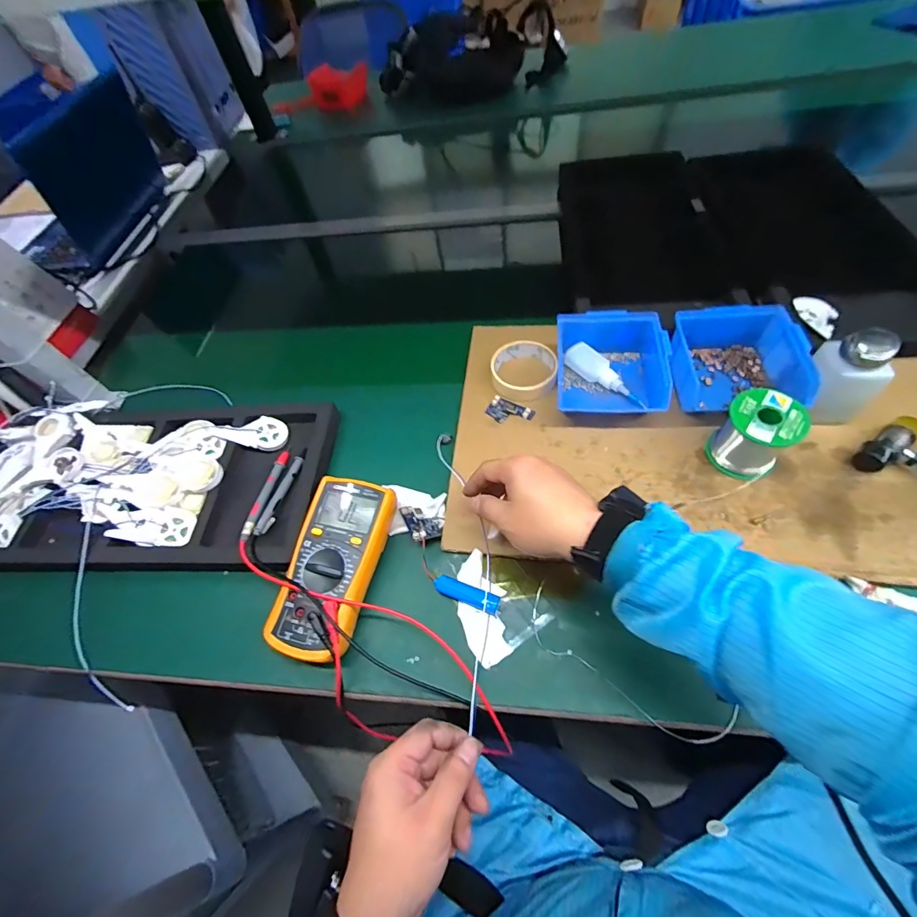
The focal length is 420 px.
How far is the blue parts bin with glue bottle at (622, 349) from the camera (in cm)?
52.1
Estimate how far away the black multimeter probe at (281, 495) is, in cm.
50.5
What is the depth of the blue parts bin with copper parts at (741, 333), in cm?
50.5
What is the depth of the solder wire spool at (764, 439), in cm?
44.4
